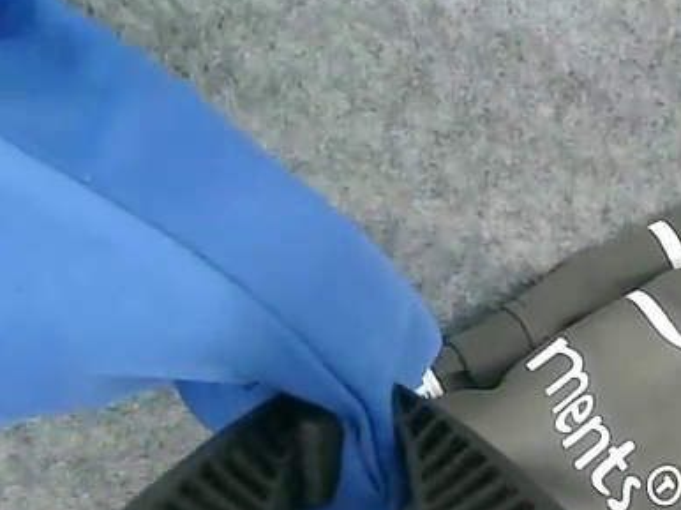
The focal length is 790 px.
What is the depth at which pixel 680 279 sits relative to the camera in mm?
213

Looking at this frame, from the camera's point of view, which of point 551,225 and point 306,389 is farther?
point 551,225

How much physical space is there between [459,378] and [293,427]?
10.9 centimetres

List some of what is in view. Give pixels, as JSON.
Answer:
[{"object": "blue shirt", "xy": [96, 255]}]

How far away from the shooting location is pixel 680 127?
215 mm

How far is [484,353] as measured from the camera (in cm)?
21.7

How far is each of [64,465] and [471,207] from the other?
0.420 ft

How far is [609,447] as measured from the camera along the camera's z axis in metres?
0.222

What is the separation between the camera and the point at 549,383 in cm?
21.5

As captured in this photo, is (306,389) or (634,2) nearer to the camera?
(306,389)

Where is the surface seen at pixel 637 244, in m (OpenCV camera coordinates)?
(0.084, -0.003, 0.219)

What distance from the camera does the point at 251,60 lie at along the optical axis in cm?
20.2

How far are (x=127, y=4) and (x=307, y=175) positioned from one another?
0.058 m

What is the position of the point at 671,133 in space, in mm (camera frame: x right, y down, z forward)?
(92, -34, 215)

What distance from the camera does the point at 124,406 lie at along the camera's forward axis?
8.46 inches

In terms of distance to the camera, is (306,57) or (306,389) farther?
(306,57)

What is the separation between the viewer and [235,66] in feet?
0.662

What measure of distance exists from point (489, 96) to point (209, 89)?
0.236 ft
